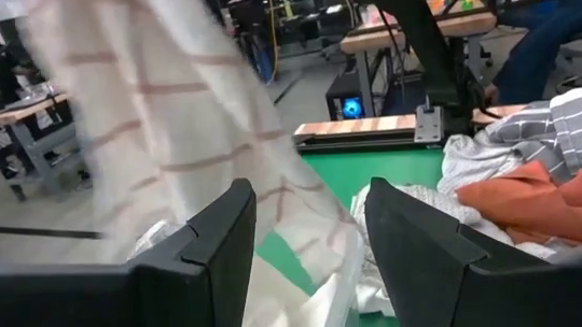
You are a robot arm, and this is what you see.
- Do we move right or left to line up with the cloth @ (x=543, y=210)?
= right
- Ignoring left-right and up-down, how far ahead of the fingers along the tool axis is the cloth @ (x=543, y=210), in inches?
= 9.8
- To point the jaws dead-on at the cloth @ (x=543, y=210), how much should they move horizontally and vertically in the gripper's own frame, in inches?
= right by 11.6; down by 6.3
